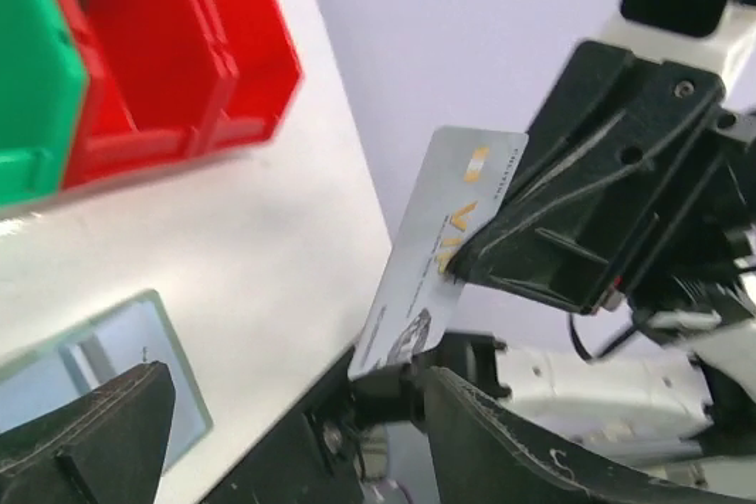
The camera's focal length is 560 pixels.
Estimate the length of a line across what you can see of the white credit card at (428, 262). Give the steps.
Actual span ≈ 8.4 cm
Edge pixels: (387, 365), (483, 130)
Span in pixels = √((483 − 387)² + (365 − 130)²) = 254 px
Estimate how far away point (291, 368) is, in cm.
49.2
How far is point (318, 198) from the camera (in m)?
0.603
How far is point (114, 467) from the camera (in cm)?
10.7
